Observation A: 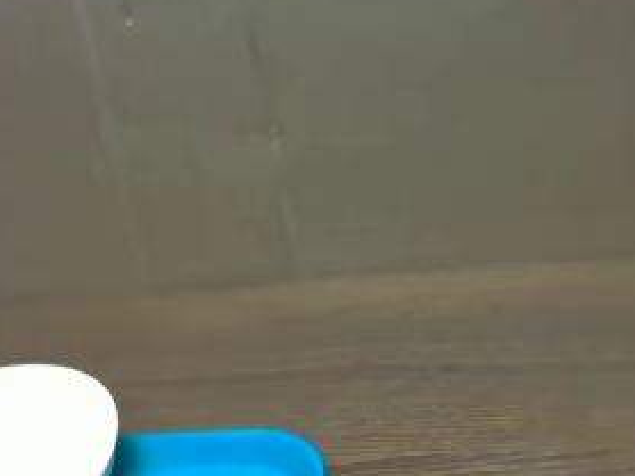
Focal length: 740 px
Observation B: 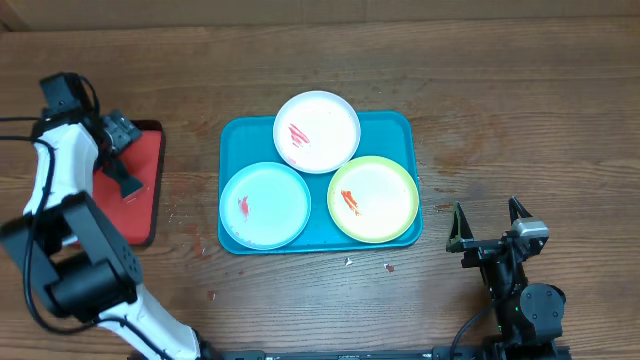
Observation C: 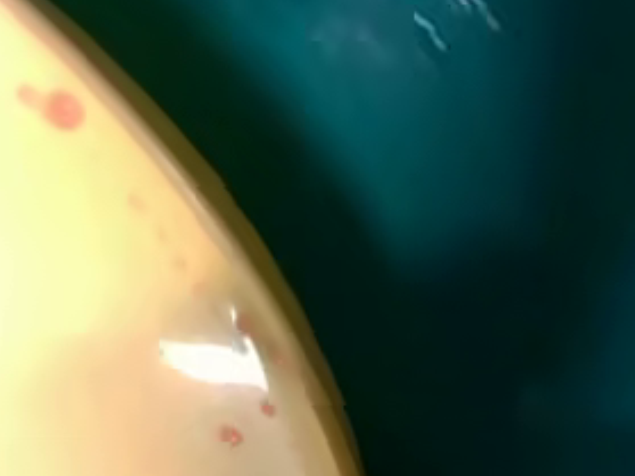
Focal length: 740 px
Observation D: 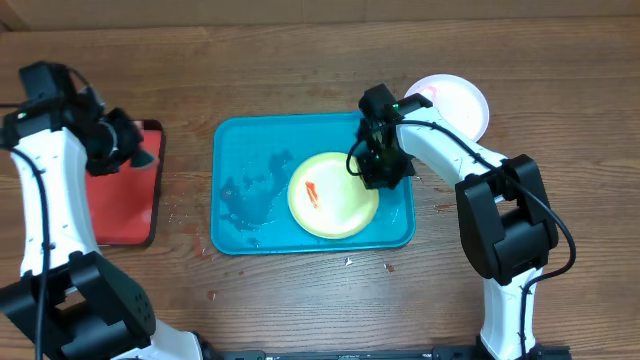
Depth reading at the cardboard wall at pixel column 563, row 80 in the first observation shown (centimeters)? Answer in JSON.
{"estimate_cm": 55.6}
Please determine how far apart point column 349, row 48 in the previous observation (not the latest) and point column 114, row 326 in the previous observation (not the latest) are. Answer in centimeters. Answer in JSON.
{"estimate_cm": 4.1}
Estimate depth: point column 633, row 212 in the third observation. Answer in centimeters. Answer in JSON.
{"estimate_cm": 7.2}
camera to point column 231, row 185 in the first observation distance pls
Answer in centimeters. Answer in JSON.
{"estimate_cm": 63.9}
